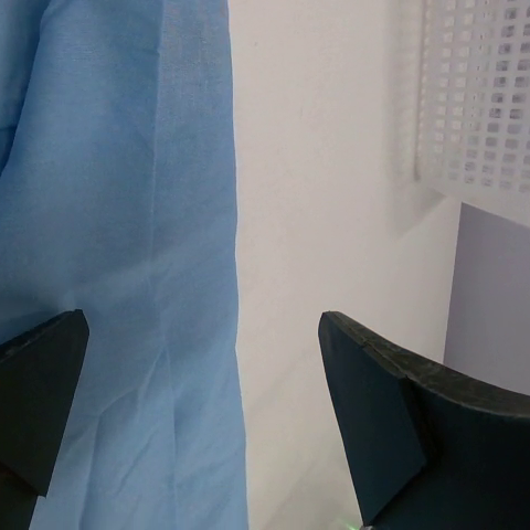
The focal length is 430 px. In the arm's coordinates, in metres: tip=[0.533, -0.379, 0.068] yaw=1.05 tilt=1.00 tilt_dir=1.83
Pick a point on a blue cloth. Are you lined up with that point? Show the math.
Blue cloth: at (50, 160)
Where the gripper would land if lowered vertically: (146, 296)
Error right in the picture ~ -0.036 m
Error up in the picture ~ 0.052 m
Picture right, in the arm's axes = (cos(yaw), sin(yaw)) = (cos(1.05), sin(1.05)) = (0.498, 0.867)
Picture up, in the arm's axes = (-sin(yaw), cos(yaw)) = (-0.867, 0.498)
Move = error right * picture right + error up * picture up = -0.036 * (0.498, 0.867) + 0.052 * (-0.867, 0.498) = (-0.063, -0.005) m
Target = tip + move = (0.533, -0.379) + (-0.063, -0.005) = (0.470, -0.384) m
Distance to move = sqrt((-0.063)**2 + (-0.005)**2) = 0.063 m
Lined up (within 0.02 m)? 0.063 >= 0.02, so no
